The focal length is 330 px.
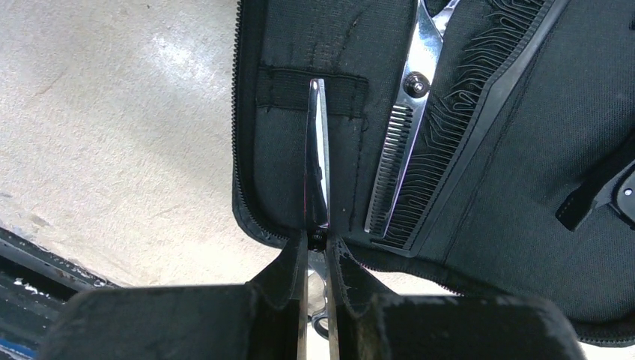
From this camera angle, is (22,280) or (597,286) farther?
(22,280)

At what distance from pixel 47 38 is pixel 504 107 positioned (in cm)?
17.9

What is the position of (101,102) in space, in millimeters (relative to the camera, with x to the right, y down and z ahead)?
(-96, -35, 139)

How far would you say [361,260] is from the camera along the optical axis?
0.162m

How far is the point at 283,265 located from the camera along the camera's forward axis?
0.323 feet

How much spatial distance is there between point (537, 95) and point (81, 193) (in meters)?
0.209

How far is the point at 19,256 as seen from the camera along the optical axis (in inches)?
7.28

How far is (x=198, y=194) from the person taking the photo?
159 mm

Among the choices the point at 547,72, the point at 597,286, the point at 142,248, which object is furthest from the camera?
the point at 142,248

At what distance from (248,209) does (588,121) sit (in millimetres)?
138

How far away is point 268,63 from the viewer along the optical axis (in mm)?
119

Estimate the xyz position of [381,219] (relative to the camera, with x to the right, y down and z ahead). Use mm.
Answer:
(27, 16, 150)

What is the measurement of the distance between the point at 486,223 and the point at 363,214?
55 millimetres

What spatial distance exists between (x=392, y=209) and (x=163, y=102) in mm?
110

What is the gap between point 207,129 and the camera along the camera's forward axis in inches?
5.61

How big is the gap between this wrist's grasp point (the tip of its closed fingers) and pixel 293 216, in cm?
1.7

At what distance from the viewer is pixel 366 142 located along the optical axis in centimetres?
13.5

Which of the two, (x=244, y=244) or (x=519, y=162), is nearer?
(x=519, y=162)

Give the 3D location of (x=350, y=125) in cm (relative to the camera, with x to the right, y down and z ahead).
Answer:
(1.1, -2.4, 13.1)

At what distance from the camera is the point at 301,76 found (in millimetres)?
121

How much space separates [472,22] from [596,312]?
0.435ft

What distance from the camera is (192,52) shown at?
127 millimetres

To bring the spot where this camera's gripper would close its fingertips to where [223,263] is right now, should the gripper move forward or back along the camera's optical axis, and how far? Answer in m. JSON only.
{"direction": "forward", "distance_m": 0.032}

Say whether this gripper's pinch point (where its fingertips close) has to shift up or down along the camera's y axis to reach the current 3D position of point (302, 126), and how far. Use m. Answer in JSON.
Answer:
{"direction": "up", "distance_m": 0.050}

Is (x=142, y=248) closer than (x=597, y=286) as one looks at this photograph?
No

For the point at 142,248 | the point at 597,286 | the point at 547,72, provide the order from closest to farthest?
the point at 547,72
the point at 597,286
the point at 142,248

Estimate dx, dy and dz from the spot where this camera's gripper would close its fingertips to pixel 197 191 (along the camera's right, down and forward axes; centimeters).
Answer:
(-6.0, -2.3, 1.0)
